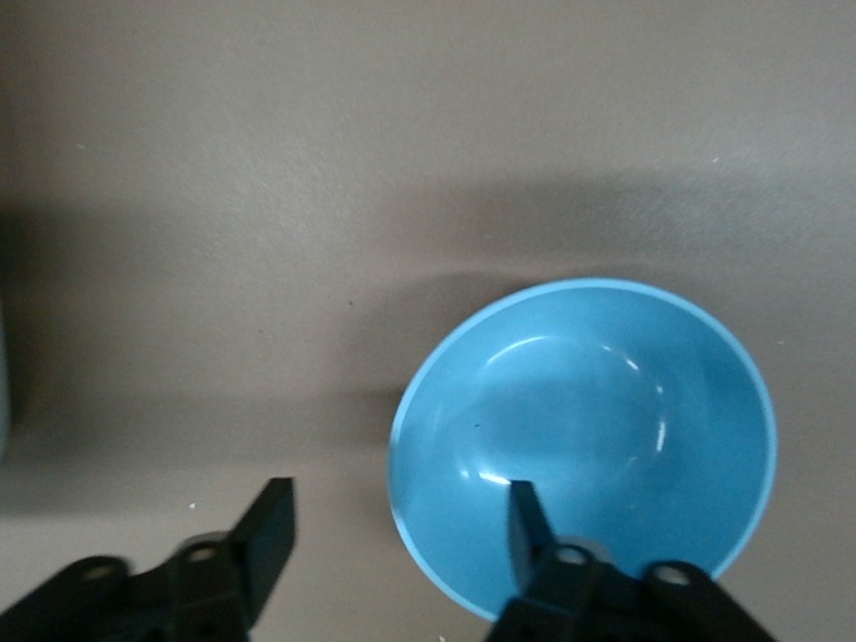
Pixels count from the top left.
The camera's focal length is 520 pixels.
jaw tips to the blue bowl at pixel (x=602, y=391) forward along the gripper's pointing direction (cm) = 5.4
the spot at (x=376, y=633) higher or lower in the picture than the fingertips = lower
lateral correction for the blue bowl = right
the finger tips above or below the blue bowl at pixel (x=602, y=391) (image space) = below
